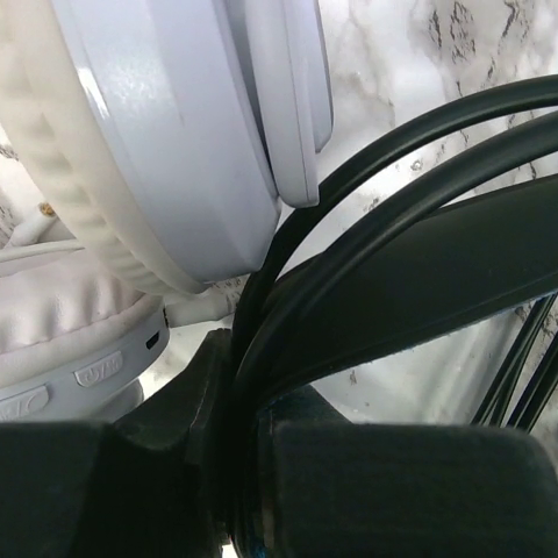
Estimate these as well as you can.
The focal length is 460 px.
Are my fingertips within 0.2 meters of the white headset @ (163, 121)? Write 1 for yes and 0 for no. 1
